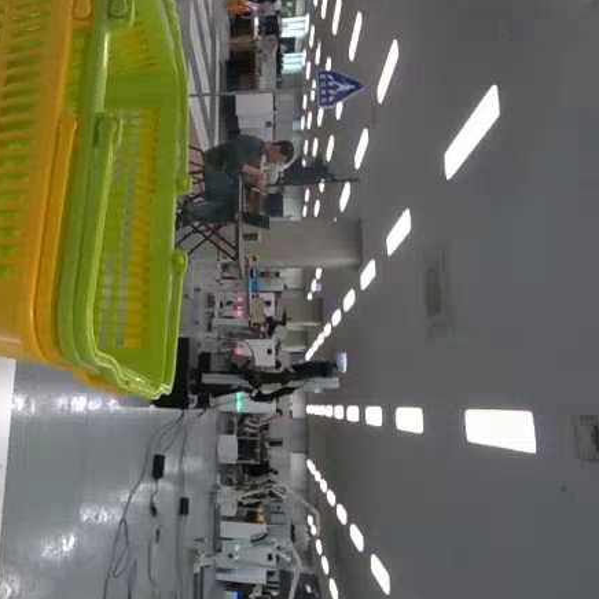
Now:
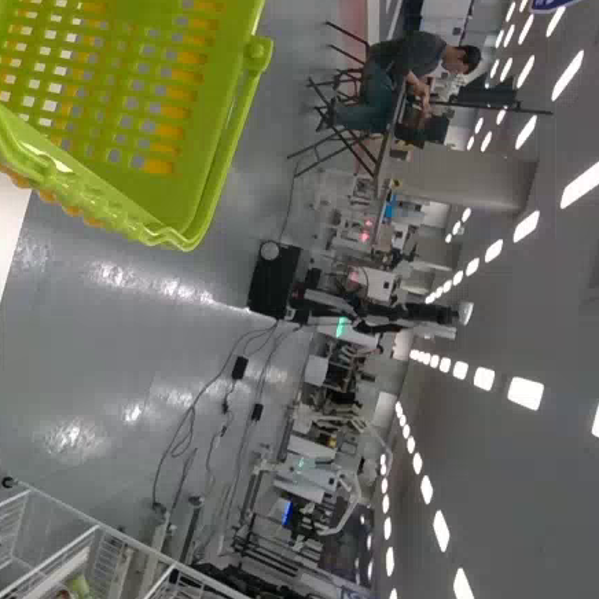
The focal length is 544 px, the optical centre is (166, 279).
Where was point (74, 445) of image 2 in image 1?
[19, 593]
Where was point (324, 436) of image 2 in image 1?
[252, 512]
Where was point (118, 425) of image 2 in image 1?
[58, 558]
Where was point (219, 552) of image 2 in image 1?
out of view
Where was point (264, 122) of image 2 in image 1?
hidden
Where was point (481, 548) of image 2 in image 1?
[418, 578]
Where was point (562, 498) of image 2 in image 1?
[465, 506]
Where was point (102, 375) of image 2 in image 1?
[33, 510]
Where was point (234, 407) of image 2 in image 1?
[161, 507]
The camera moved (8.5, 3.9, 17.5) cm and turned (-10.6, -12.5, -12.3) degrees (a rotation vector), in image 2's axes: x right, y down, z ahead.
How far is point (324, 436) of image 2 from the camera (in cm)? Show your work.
Match in image 1: (252, 512)
Lens distortion: small
With the camera's turn undone = (252, 512) rotated by (10.6, 12.5, 12.3) degrees = (328, 434)
Parallax in x = 328 - 324 = 4 px, too small to triangulate
Depth by eye ≈ 918.5 cm
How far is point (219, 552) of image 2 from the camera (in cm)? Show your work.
Match in image 1: out of view, so can't triangulate
Depth by eye ≈ 611.2 cm
